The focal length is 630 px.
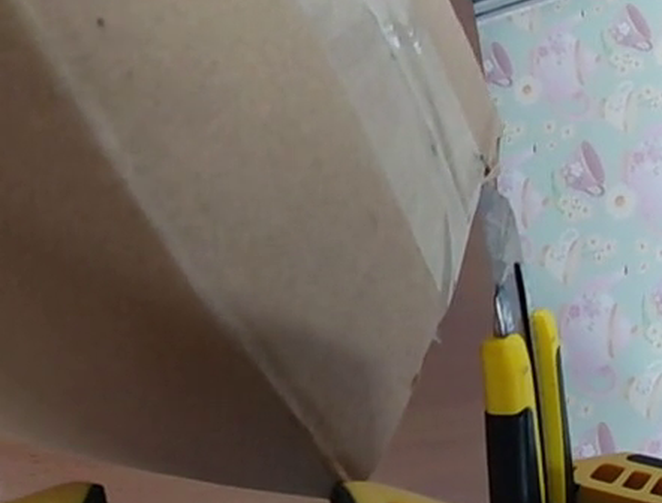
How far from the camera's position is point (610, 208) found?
68.0 cm

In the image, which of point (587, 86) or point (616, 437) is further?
point (587, 86)

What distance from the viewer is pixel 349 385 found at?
0.092 m

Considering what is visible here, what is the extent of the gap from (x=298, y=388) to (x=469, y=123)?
9.2cm

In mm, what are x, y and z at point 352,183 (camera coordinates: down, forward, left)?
(-10, 97, -3)

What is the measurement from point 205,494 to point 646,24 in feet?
2.353

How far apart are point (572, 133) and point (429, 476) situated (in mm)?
452

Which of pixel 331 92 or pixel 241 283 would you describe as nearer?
pixel 241 283

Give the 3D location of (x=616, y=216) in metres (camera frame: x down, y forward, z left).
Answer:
(-0.032, 0.675, -0.335)

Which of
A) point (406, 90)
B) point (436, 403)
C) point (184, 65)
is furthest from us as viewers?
point (436, 403)

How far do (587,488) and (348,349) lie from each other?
0.431ft

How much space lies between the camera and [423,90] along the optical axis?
12.7cm

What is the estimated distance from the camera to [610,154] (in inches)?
27.11

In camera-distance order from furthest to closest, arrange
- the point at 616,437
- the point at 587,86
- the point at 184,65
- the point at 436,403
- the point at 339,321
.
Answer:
1. the point at 587,86
2. the point at 616,437
3. the point at 436,403
4. the point at 339,321
5. the point at 184,65

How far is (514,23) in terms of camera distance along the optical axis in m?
0.779

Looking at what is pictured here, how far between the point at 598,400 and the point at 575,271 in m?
0.151

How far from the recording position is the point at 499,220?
160mm

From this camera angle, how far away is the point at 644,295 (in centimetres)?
64.1

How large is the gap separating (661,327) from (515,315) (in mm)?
571

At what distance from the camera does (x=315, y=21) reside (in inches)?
3.70

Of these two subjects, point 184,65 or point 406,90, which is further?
point 406,90

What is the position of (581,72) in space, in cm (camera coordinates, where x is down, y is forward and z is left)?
(-21.1, 72.0, -32.2)

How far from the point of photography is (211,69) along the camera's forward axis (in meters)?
0.072
